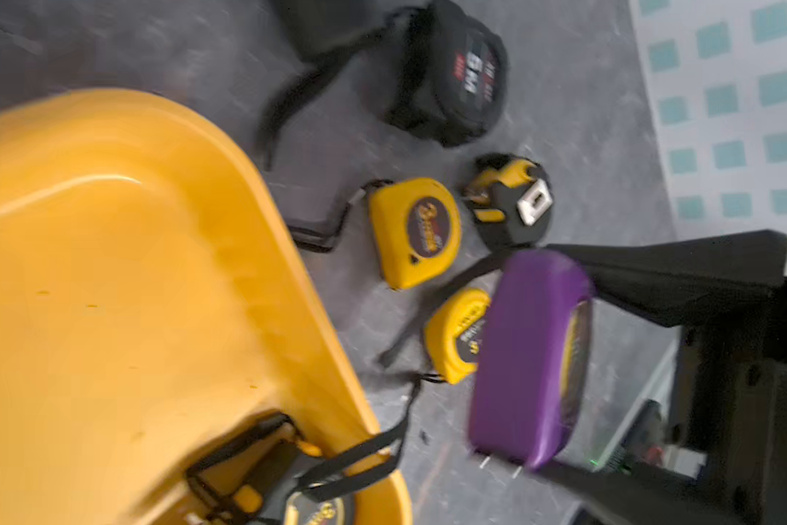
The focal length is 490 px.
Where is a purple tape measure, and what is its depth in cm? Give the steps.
Location: (534, 360)
Opposite edges: (517, 462), (549, 251)
Size in the image = √((549 − 517)² + (462 − 251)²) = 213 px
True size ≈ 7.2 cm
Depth = focal length × true size / size in the image = 490 × 7.2 / 213 = 16.6 cm
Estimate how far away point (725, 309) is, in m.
0.188
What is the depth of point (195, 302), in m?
0.241
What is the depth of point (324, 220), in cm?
28.4
